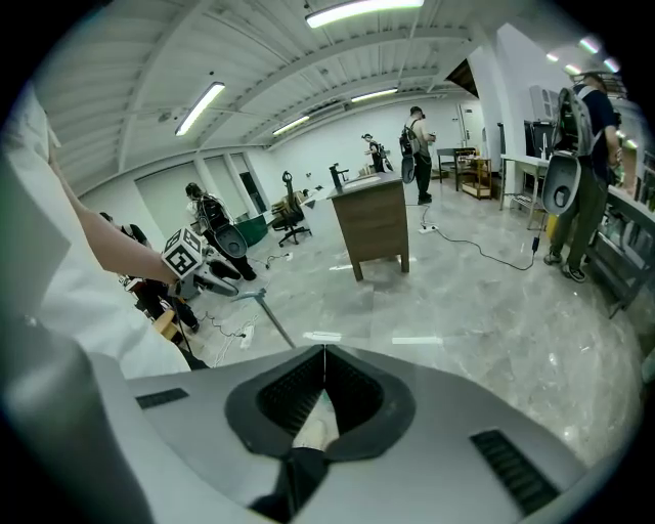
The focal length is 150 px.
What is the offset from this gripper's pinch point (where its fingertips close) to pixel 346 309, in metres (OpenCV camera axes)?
(0.162, 0.259, 1.039)

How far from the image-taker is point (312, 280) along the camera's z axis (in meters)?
1.585

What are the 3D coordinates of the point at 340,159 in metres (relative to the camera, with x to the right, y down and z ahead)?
(0.492, -3.823, 4.680)

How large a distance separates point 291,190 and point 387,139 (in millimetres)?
4159

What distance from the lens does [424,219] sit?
1864 mm

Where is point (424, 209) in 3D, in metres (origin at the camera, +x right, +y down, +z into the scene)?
(1.560, -0.948, 2.117)

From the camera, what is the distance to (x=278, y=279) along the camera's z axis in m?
1.828

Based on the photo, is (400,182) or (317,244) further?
(317,244)

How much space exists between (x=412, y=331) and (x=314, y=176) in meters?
5.867

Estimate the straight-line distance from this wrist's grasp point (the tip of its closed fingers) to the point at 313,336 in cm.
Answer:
103.2

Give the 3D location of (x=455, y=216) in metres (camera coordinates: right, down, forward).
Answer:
(1.757, -0.710, 1.662)

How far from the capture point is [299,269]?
73.16 inches

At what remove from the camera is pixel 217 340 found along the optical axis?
4.225 ft

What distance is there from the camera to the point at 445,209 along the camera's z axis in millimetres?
1905

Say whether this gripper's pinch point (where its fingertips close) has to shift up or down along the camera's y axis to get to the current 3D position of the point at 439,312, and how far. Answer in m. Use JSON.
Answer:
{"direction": "down", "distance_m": 0.230}

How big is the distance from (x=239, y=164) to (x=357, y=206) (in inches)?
197.66

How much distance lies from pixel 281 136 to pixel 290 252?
4.917 metres

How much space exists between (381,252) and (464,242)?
0.990 metres

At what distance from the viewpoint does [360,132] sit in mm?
3992

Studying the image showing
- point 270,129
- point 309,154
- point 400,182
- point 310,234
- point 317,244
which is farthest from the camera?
point 309,154

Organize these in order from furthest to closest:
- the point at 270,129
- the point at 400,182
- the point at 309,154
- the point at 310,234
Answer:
the point at 309,154
the point at 270,129
the point at 310,234
the point at 400,182

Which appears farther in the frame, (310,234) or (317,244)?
(310,234)

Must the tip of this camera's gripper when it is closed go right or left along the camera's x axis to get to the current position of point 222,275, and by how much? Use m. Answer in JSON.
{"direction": "left", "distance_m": 0.279}

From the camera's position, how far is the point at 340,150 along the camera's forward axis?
14.788 feet

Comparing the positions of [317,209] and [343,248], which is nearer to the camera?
[343,248]

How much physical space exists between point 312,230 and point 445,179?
4.013 m

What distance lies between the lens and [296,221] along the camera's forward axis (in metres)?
2.561
